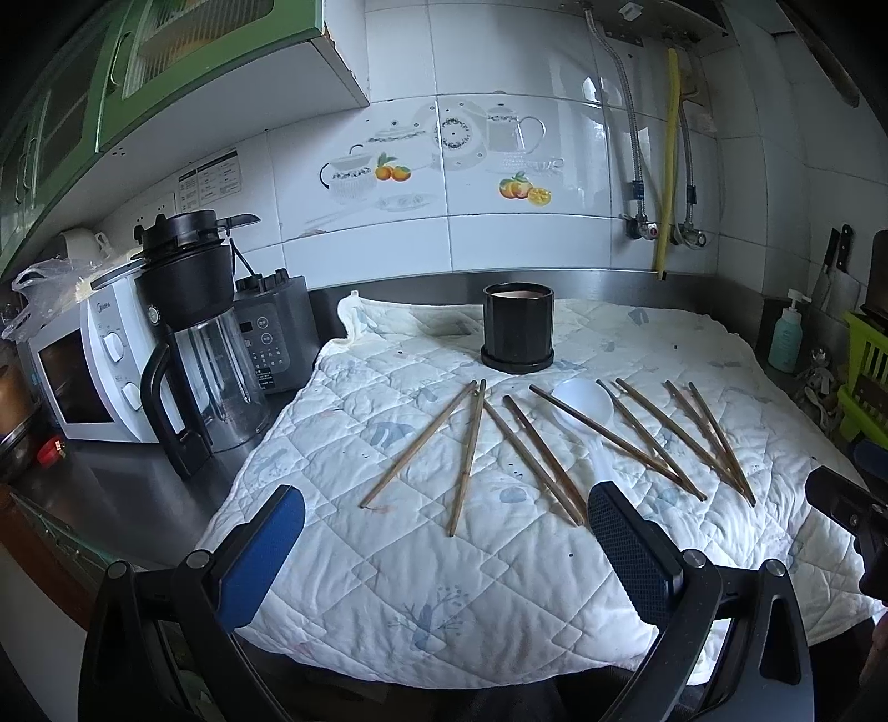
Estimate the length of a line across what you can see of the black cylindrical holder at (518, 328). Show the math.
Real size ≈ 10.2 cm
Edges: (483, 328), (553, 328)
Size in the image = 553 − 483 = 70 px
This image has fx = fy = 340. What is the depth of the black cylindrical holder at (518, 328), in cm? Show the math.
Depth = focal length × real size ÷ size in the image = 340 × 10.2 ÷ 70 = 49.5 cm
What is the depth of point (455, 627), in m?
0.192
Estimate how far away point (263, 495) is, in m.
0.298
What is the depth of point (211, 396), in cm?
36.2
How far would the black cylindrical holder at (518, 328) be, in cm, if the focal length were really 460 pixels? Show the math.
Depth = focal length × real size ÷ size in the image = 460 × 10.2 ÷ 70 = 67.0 cm
